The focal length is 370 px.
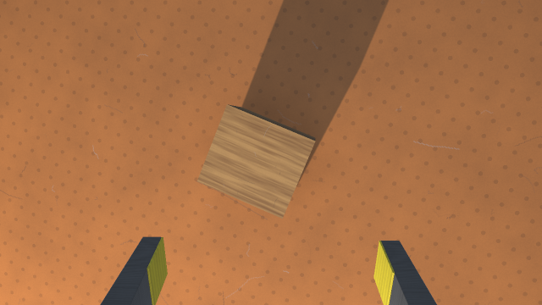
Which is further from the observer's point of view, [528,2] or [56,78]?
[56,78]

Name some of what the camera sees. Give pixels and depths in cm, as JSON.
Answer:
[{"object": "block", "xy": [256, 159], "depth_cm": 22.6}]

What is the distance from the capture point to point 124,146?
283 mm

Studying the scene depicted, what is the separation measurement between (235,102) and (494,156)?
0.181 metres

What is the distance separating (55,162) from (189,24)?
149 millimetres

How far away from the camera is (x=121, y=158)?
284 millimetres

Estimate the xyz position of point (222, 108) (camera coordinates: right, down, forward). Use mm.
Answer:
(-35, -32, 271)

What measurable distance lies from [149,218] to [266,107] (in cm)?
12.3

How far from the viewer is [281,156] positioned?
223mm

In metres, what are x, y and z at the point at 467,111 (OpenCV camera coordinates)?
(0.133, -0.028, 0.251)

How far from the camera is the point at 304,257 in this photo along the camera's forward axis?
0.896ft

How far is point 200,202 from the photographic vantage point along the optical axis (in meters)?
0.279

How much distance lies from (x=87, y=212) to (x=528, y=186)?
319 millimetres

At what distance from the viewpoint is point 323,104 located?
26.2 centimetres

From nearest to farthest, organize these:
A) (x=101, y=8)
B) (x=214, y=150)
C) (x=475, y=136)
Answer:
(x=214, y=150), (x=475, y=136), (x=101, y=8)

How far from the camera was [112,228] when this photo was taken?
0.950 ft

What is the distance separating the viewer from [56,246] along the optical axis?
29.7cm

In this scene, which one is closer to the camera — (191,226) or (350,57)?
(350,57)
